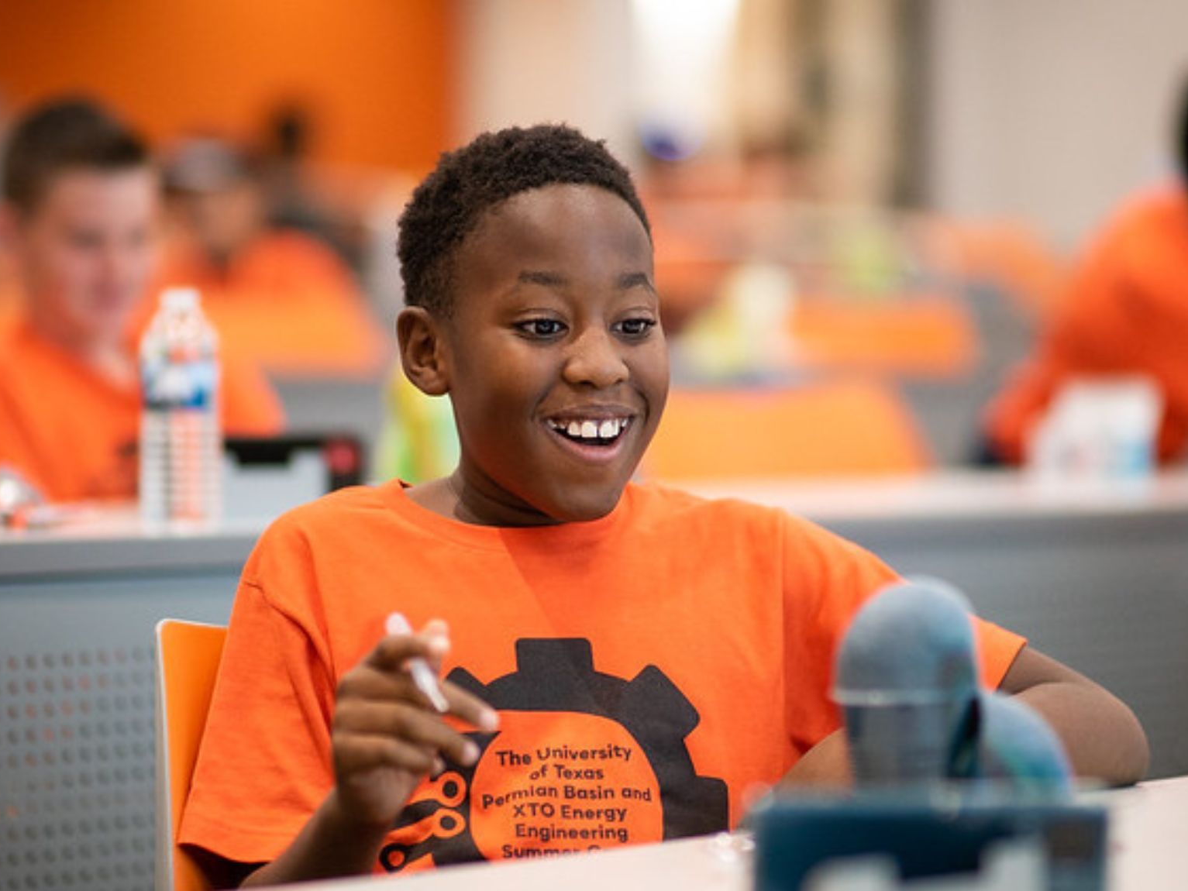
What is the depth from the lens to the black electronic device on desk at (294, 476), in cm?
254.9
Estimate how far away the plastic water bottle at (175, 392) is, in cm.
242.6
